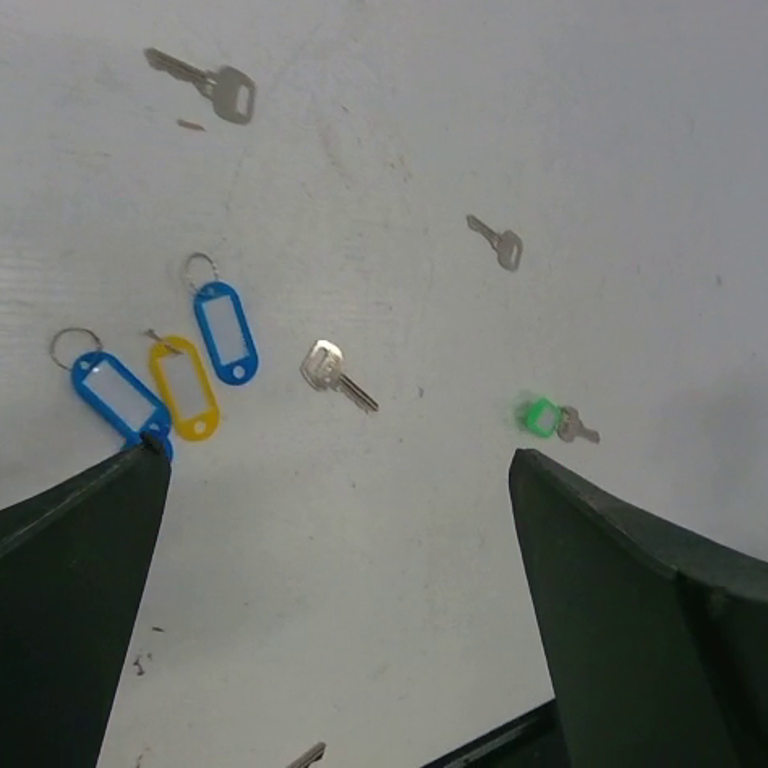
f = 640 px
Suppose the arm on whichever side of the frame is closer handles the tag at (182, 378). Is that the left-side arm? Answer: Yes.
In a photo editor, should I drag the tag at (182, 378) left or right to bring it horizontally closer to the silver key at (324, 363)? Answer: Right.
